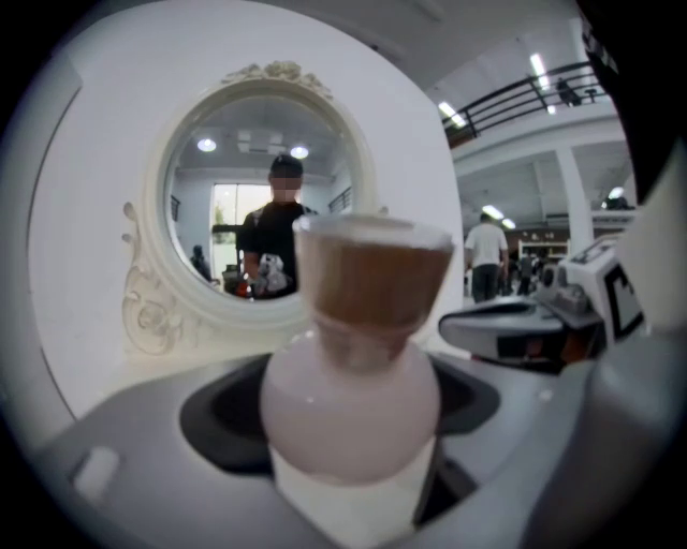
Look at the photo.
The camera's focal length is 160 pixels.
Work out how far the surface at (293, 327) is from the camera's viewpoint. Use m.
0.324 m
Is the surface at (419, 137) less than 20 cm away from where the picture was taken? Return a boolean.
false
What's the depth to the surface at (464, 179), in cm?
206.2 cm
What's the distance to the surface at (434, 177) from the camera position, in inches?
22.7 in
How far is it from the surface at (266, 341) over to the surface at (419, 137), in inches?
35.5 in
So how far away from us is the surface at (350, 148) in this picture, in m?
0.362 m
